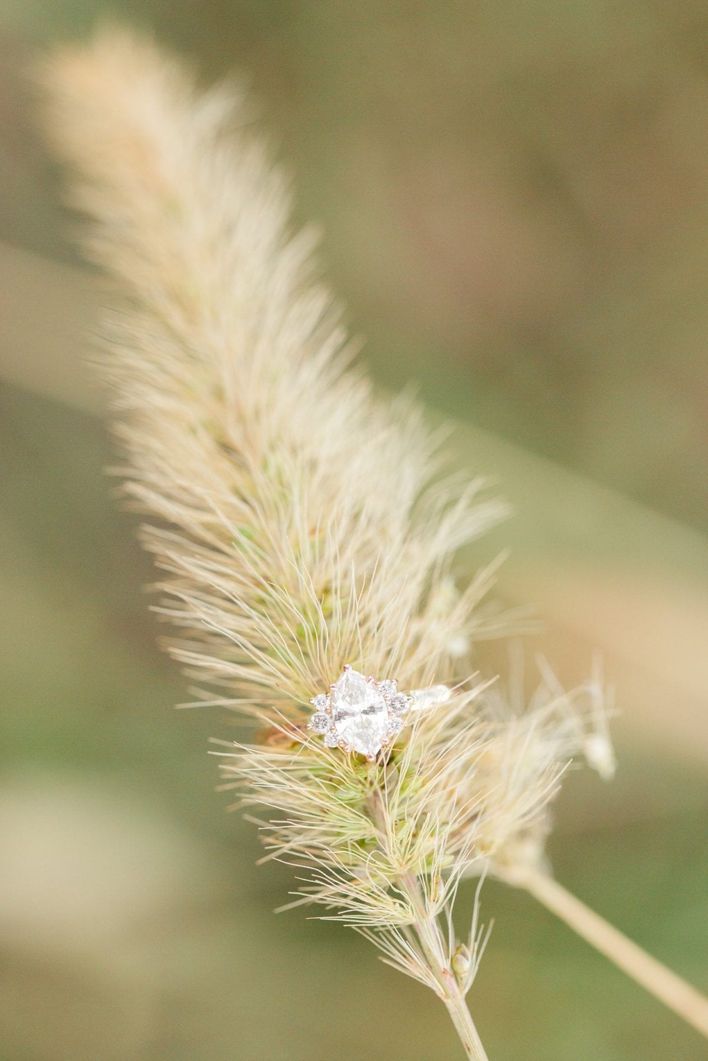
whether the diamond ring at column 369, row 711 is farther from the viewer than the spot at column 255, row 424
no

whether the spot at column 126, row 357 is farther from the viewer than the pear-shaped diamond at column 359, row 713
yes

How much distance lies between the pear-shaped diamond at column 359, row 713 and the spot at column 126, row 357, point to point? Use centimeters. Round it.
6cm

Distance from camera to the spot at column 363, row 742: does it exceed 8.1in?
no

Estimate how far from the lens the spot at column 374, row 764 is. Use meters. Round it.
0.12m

